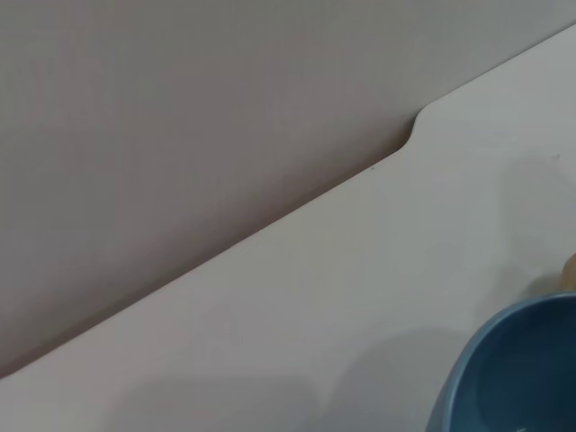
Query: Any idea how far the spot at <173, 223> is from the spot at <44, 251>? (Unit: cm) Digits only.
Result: 8.0
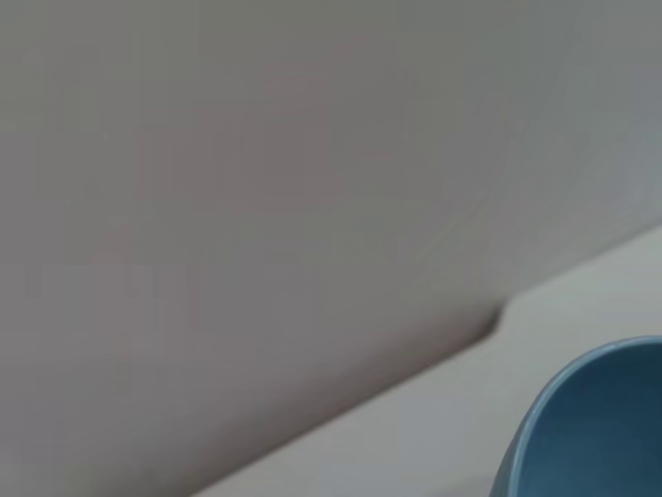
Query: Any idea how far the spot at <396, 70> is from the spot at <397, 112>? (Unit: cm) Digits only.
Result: 2.2
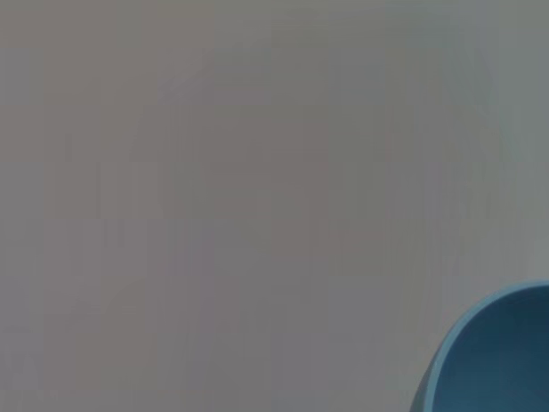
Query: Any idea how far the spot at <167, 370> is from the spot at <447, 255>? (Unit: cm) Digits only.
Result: 21.4
